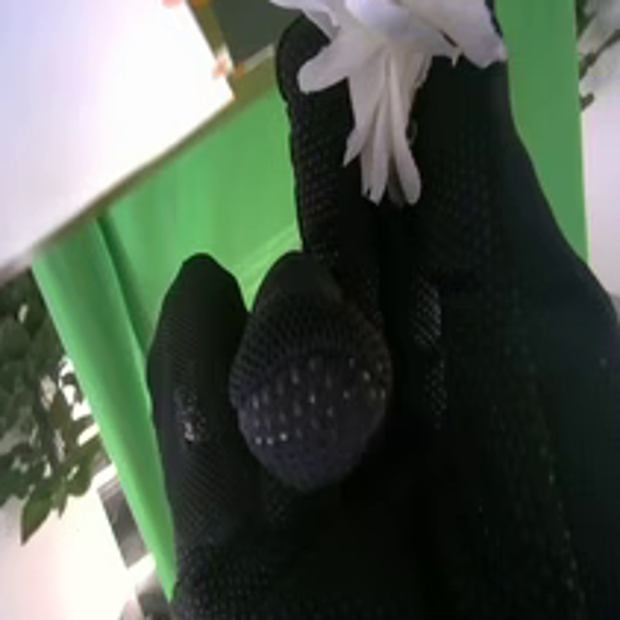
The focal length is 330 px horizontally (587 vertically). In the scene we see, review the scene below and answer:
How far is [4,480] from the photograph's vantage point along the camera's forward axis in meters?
2.224

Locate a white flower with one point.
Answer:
(386,71)

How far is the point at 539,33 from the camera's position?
994 mm

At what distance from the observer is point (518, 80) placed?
104.1cm

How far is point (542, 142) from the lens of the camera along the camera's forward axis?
3.414ft
